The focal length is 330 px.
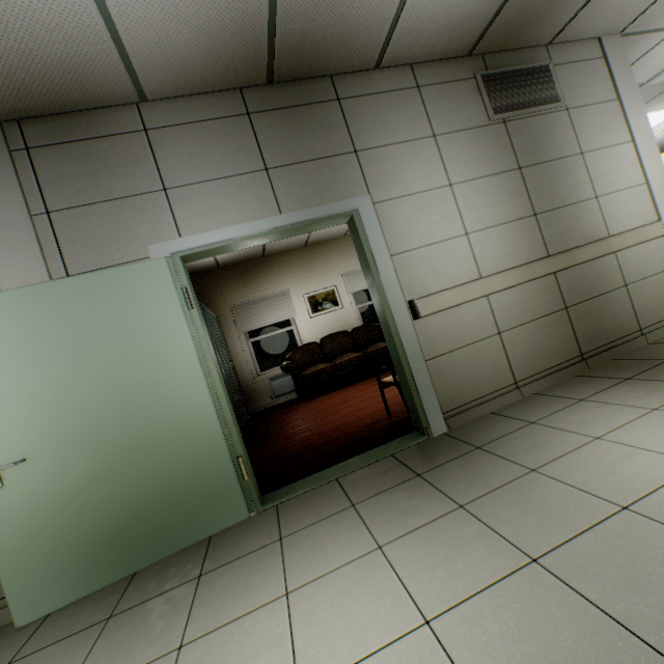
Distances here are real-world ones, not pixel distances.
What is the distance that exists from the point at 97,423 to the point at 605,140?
542 centimetres

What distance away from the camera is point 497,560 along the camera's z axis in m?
1.40

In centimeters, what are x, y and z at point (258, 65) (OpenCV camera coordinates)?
(-57, -208, 259)

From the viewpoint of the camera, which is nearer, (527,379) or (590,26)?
(527,379)

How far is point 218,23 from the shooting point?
2178mm

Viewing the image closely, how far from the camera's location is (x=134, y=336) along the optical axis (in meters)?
2.34

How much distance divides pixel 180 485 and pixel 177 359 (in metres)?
0.88

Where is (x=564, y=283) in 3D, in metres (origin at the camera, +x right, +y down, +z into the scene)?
(2.33, -0.48, 3.32)

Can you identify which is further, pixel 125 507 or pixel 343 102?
pixel 343 102

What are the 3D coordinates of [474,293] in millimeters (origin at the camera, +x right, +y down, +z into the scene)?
(1304, -356, 3035)

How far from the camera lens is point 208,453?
240cm

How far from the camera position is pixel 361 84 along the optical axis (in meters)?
3.01

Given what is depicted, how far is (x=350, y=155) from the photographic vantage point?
9.63 feet

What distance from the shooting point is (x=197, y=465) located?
7.79 ft

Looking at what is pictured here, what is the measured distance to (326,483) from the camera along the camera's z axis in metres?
2.65

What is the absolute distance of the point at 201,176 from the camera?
8.70 ft

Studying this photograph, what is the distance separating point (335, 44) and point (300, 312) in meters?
5.52

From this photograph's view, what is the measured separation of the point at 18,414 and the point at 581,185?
5.21 meters

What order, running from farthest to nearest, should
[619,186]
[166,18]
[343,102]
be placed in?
[619,186]
[343,102]
[166,18]

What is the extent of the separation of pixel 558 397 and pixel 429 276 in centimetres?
151

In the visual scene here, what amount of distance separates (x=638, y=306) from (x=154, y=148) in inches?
191

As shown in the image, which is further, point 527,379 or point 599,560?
point 527,379

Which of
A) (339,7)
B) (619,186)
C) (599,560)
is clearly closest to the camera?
(599,560)
